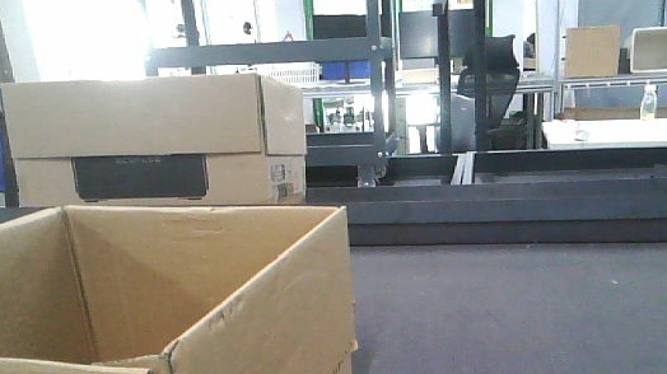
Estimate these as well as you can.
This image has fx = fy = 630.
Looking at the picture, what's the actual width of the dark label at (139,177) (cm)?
Roughly 7.9 cm.
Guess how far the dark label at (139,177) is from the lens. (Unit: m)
Roughly 1.121 m.
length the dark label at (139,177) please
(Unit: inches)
Roughly 9.8 in.
